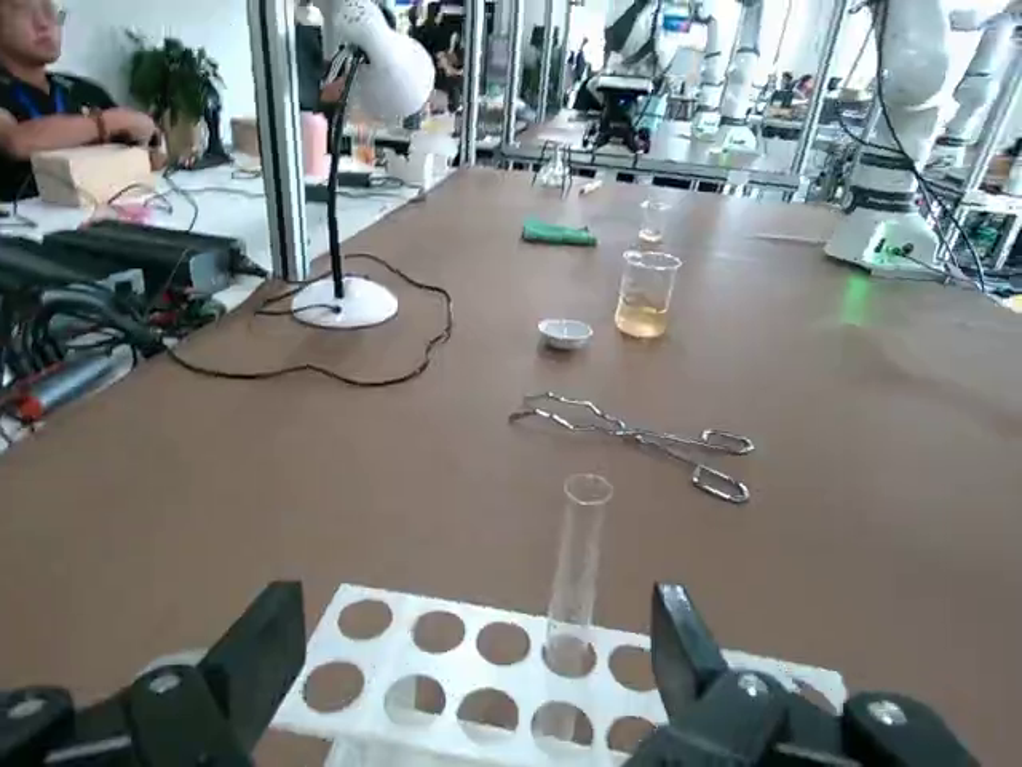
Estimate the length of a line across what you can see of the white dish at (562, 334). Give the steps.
Physical size: about 6.2 cm
Edge pixels: (542, 334), (591, 334)
Size in the image = 591 - 542 = 49 px
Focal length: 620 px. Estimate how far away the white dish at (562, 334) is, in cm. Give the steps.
Distance = focal length * physical size / size in the image = 620 * 6.2 / 49 = 78.4 cm
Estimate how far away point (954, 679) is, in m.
0.378
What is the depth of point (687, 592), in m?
0.426
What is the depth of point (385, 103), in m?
0.755
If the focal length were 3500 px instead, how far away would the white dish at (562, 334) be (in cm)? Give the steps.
Distance = focal length * physical size / size in the image = 3500 * 6.2 / 49 = 442.9 cm
